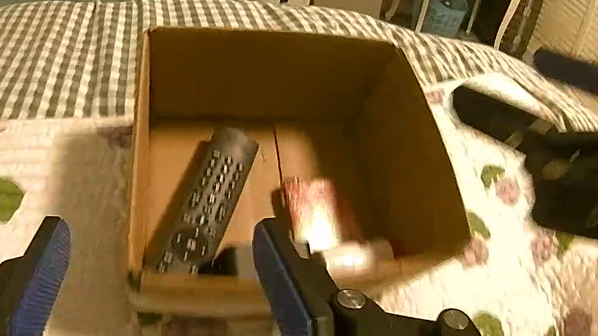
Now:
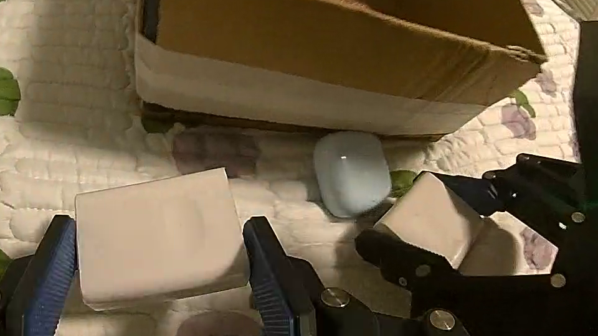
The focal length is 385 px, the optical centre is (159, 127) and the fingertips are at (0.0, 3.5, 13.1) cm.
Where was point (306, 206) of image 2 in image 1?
out of view
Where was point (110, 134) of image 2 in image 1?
[115, 331]
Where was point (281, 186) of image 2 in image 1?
out of view
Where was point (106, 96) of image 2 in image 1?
[110, 298]
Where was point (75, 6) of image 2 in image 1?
[78, 213]
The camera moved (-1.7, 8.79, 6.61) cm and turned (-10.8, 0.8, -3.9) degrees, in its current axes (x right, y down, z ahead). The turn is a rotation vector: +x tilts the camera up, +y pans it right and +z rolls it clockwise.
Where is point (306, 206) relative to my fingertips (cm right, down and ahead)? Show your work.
In image 1: out of view, so can't triangulate
Depth ≈ 18.8 cm
Right of the camera ≈ 7.7 cm
Down from the camera ≈ 4.1 cm
Offset = (right, down, depth) - fingertips = (7.7, 4.1, 18.8) - (0.0, 3.5, 13.1) = (7.7, 0.6, 5.7) cm
Would closing now pinch that exact spot? no
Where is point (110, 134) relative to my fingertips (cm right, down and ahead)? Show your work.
In image 1: (115, 331)
Lens distortion: too large to triangulate
Depth ≈ 19.3 cm
Right of the camera = (x - centre x) * depth / focal length = (110 - 159) * 19.3 / 385 = -2.5 cm
Down from the camera = (y - centre y) * depth / focal length = (134 - 127) * 19.3 / 385 = 0.4 cm
Offset = (right, down, depth) - fingertips = (-2.5, 0.4, 19.3) - (0.0, 3.5, 13.1) = (-2.5, -3.1, 6.2) cm
Would closing now pinch that exact spot? no
